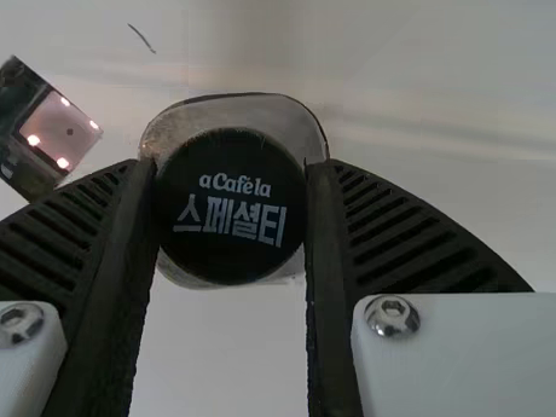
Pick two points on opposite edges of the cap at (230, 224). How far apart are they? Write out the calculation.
Physical size ~ 3.6 cm
Opposite edges: (230, 128), (230, 283)
Size in the image = 283 - 128 = 155 px
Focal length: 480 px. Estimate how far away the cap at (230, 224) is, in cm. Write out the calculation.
Depth = focal length * physical size / size in the image = 480 * 3.6 / 155 = 11.1 cm
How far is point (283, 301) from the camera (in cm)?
27.6
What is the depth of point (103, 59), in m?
0.27
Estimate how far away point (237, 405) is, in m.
0.27
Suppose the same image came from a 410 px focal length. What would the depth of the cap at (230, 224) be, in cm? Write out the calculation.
Depth = focal length * physical size / size in the image = 410 * 3.6 / 155 = 9.5 cm
